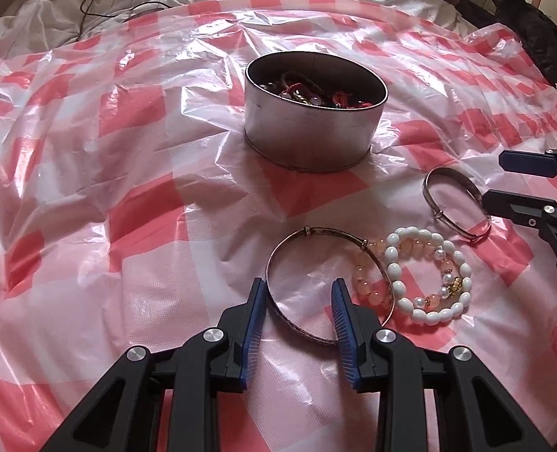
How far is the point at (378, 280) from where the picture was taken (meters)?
0.131 meters
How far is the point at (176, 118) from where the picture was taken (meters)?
0.169 meters
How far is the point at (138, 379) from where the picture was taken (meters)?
0.053 meters
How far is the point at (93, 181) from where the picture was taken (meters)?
0.144 meters
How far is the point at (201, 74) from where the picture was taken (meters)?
0.202 meters
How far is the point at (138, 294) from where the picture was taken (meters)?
0.107 meters
